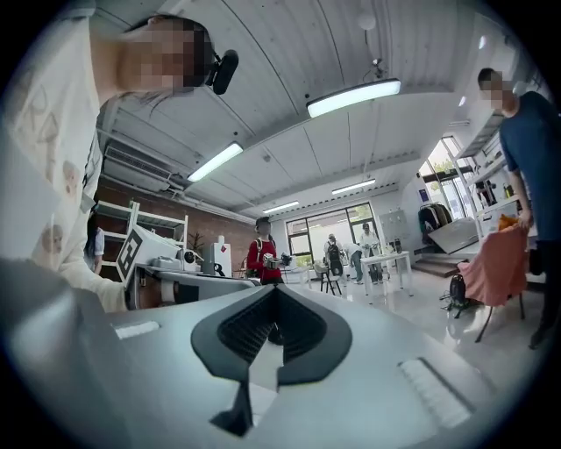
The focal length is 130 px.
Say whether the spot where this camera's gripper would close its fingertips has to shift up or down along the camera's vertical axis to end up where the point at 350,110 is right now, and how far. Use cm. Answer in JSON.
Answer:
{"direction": "up", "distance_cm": 165.7}

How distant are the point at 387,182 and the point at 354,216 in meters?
1.617

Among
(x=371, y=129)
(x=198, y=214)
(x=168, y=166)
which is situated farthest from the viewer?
(x=198, y=214)

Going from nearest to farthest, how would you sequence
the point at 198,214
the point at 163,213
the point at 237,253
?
the point at 163,213
the point at 198,214
the point at 237,253

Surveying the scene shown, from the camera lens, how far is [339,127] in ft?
5.851

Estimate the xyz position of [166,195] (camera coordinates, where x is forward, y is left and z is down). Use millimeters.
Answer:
(2408, 2482, -552)

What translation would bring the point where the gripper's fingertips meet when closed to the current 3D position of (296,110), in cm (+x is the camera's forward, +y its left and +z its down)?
(140.3, -24.7, -156.0)

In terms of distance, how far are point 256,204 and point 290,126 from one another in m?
2.690

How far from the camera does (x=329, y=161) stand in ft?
8.672

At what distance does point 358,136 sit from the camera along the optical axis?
6.366 ft

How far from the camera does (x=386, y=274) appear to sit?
10.149 feet

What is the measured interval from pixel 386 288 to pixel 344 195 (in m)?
3.223

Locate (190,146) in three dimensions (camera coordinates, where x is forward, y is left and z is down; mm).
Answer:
(1773, 1449, -1228)

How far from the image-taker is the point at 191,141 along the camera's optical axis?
1700mm

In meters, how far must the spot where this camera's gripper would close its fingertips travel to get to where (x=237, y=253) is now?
4.487

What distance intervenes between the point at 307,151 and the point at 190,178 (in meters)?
2.156

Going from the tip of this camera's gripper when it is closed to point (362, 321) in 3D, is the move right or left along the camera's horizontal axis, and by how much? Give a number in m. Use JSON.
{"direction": "right", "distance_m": 0.057}

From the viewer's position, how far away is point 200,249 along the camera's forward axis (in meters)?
3.050

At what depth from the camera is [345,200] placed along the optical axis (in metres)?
4.394

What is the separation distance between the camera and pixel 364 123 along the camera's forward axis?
1.659m

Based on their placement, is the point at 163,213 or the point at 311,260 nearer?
the point at 163,213

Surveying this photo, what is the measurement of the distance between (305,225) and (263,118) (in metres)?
3.808

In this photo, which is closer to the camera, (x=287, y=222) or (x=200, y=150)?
(x=200, y=150)

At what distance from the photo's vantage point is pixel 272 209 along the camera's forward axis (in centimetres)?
401.6

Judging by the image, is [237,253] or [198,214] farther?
[237,253]

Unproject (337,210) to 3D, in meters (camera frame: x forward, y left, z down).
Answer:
(4.507, -2.093, -0.358)

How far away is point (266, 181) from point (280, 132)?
1.630 m
